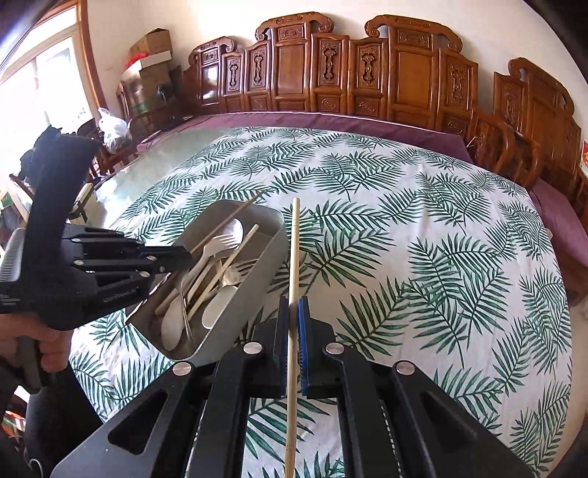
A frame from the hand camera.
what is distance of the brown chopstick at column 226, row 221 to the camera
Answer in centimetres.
Roughly 27.8cm.
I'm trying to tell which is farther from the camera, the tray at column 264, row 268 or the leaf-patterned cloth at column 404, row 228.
It would be the leaf-patterned cloth.
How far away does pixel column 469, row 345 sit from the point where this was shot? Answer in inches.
It's about 7.1in away.
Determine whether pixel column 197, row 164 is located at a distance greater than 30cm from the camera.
Yep
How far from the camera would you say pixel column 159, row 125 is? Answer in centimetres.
Close to 140.1cm.
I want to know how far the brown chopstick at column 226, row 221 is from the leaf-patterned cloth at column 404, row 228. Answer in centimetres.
Straight line: 25.3cm.
